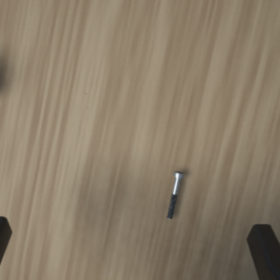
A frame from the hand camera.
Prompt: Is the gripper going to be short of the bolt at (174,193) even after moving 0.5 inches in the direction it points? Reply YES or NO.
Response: YES.

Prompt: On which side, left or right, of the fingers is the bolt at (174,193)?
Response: Right.

